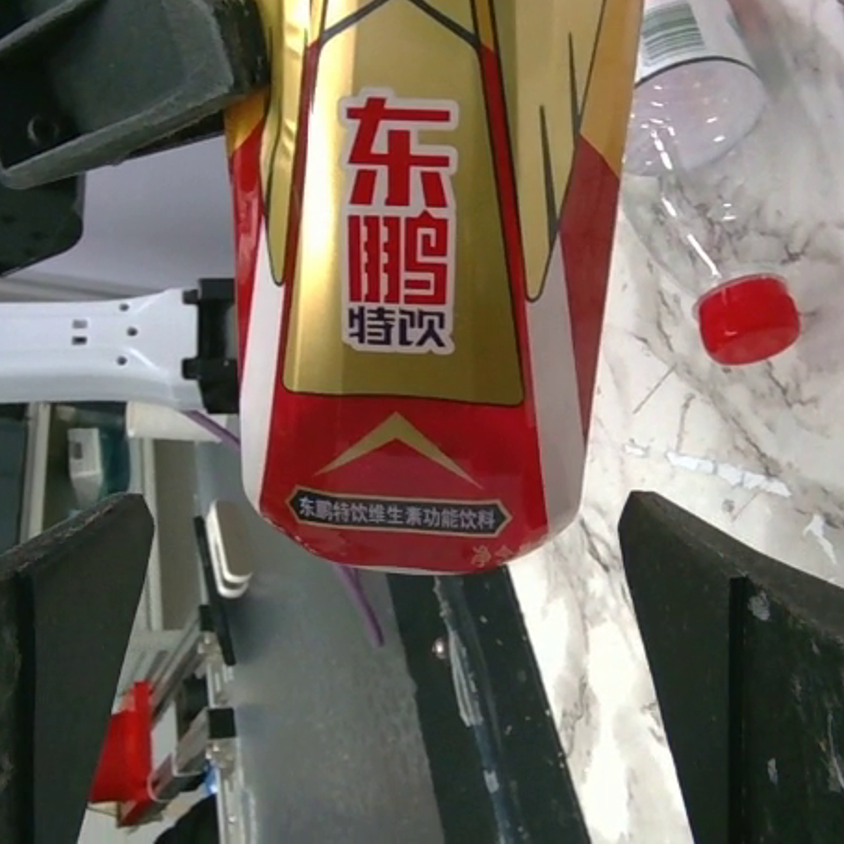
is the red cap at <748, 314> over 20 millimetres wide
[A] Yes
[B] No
[A]
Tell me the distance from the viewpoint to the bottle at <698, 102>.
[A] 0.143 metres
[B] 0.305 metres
[B]
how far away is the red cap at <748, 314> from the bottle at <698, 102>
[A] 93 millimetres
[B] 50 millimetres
[A]
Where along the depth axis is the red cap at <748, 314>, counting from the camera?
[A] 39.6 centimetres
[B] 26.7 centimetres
[B]
